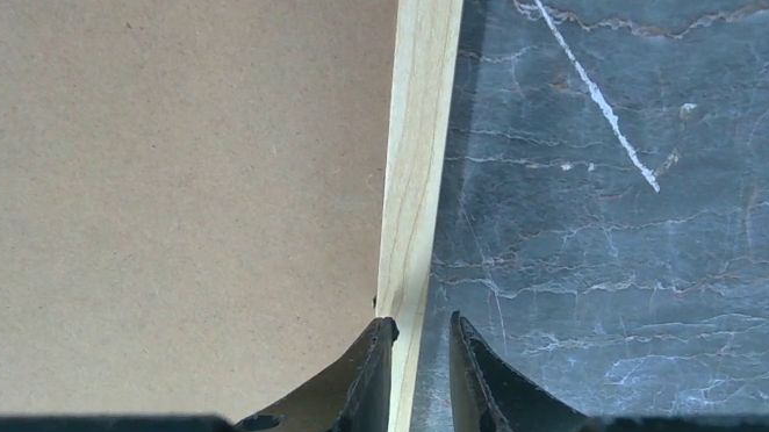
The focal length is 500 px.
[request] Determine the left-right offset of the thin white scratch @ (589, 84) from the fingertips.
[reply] right by 4.6 centimetres
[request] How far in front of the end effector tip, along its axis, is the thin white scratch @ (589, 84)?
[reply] about 4.3 centimetres
